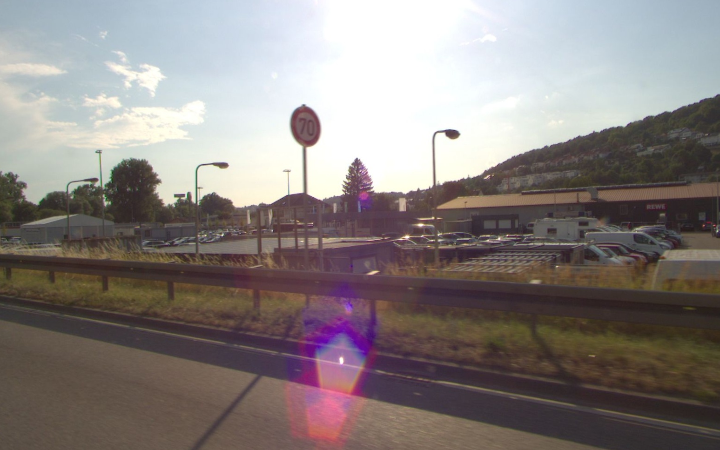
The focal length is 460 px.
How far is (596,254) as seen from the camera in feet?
73.0

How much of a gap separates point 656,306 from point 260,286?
15.4ft

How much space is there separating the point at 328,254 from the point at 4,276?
8405 mm

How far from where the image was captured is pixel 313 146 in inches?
281

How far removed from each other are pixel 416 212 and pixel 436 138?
50.8m

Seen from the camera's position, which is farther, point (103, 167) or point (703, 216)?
point (703, 216)

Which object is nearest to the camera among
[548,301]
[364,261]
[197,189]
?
[548,301]

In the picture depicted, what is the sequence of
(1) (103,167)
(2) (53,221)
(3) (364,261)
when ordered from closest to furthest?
(3) (364,261)
(1) (103,167)
(2) (53,221)

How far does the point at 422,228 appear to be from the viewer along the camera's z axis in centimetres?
5741

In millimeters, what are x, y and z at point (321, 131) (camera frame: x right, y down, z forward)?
(-622, -1444, 7316)

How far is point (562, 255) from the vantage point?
15.1 metres

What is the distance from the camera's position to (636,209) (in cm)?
7890

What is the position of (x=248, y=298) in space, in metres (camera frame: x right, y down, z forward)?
(-2.08, 1.30, 8.45)

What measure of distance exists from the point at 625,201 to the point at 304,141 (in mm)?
86422

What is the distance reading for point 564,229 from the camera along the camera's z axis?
127ft

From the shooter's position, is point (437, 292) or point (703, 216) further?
point (703, 216)

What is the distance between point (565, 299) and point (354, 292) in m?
2.38

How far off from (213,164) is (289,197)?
45.5 m

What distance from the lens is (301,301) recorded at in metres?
8.12

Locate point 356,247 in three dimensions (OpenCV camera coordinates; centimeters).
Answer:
(-14, 74, 1549)

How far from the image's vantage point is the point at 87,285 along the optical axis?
953 centimetres

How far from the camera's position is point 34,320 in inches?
280

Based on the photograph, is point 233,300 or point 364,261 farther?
point 364,261
